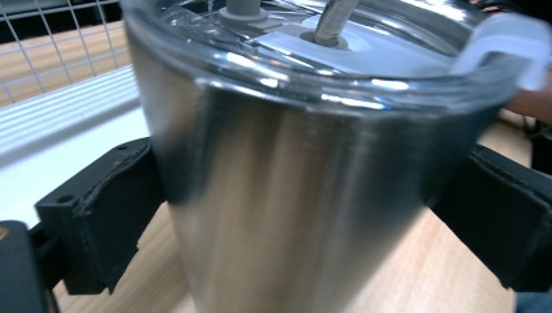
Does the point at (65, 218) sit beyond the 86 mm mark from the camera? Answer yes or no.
no
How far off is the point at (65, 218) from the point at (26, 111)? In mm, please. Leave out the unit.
270
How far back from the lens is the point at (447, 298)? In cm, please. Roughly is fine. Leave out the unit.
19
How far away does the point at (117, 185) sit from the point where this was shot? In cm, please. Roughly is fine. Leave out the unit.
7
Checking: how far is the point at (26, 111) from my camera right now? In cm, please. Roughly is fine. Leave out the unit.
25
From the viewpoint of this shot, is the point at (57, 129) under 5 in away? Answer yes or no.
no
